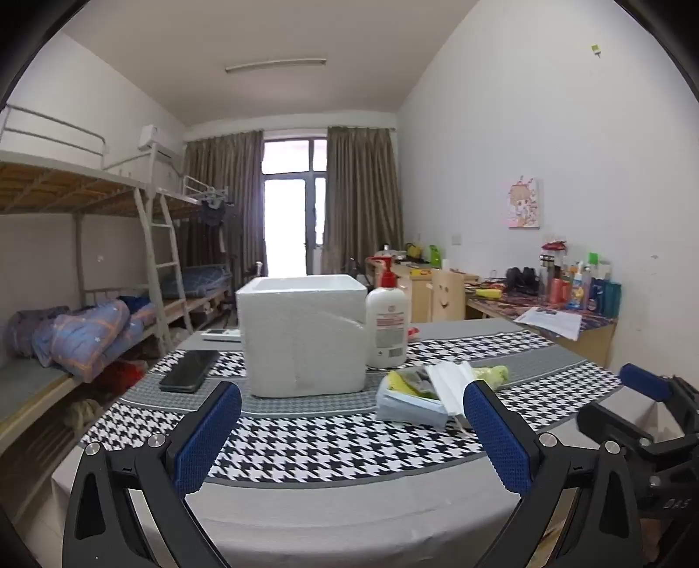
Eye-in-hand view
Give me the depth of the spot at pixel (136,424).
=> ~258 millimeters.
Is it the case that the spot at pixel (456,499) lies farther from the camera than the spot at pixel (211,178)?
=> No.
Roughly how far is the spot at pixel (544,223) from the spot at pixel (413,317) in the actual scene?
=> ~1117 millimeters.
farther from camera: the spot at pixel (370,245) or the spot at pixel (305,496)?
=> The spot at pixel (370,245).
